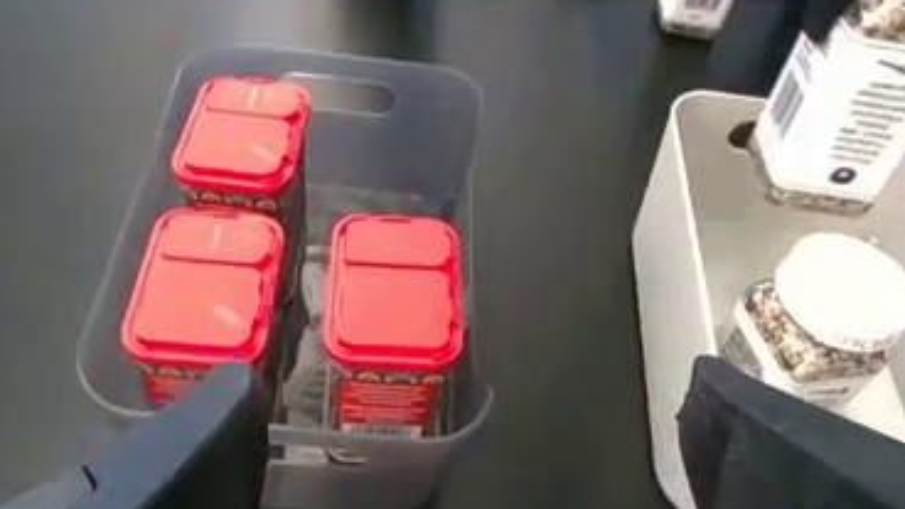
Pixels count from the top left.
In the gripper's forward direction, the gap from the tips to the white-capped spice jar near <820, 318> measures 154 mm.
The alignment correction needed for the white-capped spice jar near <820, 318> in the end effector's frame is 134 mm to the right and 55 mm down.
